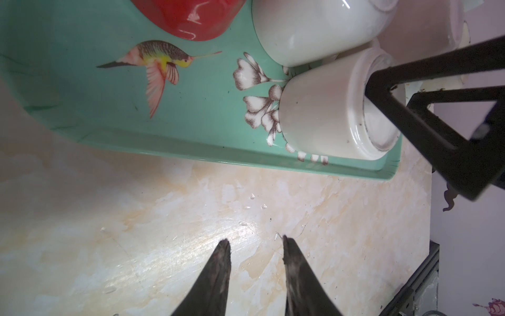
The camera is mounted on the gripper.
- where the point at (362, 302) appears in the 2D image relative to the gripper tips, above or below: below
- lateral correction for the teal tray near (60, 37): left
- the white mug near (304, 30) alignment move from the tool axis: right by 3.7 cm, up by 10.4 cm
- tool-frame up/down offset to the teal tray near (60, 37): up by 9.7 cm
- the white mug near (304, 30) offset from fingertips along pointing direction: 9.5 cm
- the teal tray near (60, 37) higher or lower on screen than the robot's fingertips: higher
